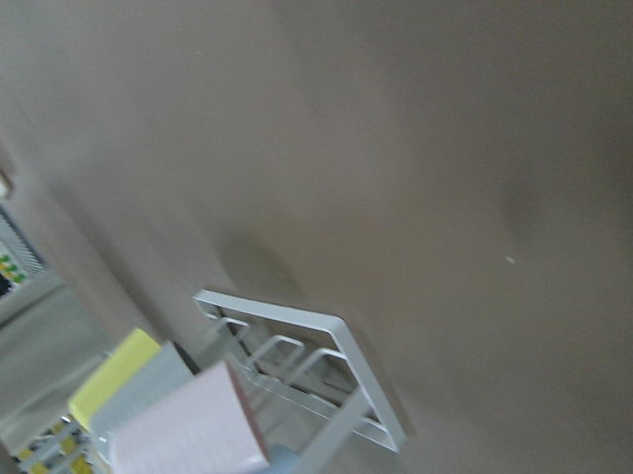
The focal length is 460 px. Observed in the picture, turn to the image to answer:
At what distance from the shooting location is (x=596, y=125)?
0.139 metres

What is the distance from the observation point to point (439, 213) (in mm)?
202

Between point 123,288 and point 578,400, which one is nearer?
point 578,400

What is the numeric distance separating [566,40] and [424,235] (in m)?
0.105

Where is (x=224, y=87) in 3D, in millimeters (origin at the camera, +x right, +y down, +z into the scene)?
(-52, -83, 256)

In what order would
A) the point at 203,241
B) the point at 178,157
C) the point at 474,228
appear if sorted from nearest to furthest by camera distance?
the point at 474,228 < the point at 178,157 < the point at 203,241

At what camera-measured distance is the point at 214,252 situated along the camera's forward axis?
0.412m

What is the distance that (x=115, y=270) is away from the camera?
0.760m

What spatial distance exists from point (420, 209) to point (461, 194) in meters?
0.025

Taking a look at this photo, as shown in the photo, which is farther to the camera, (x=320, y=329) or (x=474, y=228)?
(x=320, y=329)

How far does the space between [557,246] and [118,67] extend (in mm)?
307

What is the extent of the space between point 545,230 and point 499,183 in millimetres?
25

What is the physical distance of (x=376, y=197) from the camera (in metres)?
0.224

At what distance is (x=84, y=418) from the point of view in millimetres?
380

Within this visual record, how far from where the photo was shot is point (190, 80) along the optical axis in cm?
27.5

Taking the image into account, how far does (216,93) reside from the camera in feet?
0.868

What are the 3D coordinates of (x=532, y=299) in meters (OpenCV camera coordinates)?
(0.092, 0.028, 0.195)

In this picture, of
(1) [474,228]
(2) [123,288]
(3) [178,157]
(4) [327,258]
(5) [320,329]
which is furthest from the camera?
(2) [123,288]

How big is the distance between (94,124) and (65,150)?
146 millimetres

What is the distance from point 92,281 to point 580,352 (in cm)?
100.7

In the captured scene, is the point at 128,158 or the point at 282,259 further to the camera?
the point at 128,158

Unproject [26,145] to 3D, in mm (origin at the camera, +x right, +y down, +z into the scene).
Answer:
(-429, -132, 671)

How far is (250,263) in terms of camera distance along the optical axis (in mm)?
371
